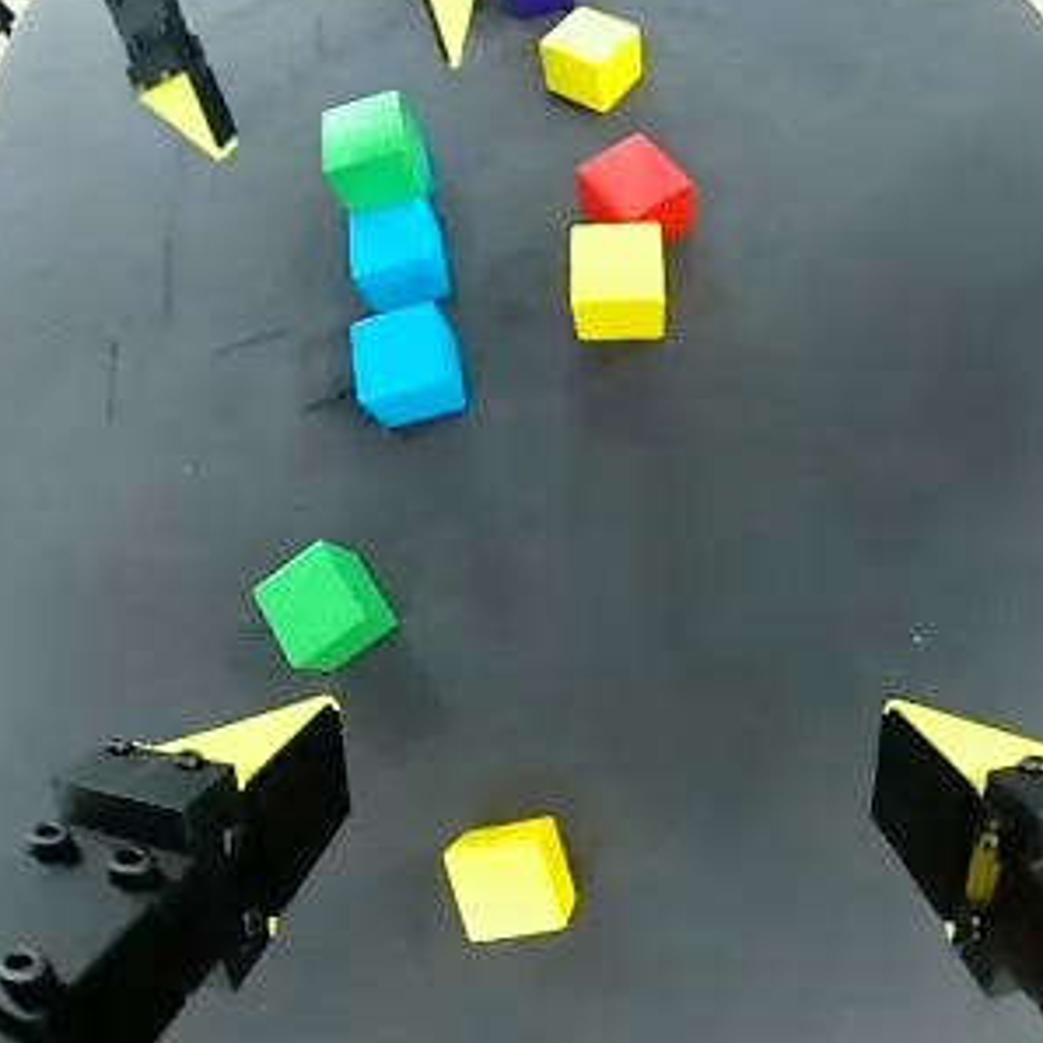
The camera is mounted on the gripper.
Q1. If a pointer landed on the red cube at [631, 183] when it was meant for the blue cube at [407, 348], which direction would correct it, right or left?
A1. left

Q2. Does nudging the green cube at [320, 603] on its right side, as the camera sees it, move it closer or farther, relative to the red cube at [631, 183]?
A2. farther

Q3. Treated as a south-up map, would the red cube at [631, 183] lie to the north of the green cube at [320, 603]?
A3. no

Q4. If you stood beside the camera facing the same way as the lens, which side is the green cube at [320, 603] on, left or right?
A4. left

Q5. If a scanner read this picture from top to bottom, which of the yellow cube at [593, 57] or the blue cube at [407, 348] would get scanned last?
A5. the blue cube

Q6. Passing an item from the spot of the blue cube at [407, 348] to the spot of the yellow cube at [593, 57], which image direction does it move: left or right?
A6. right

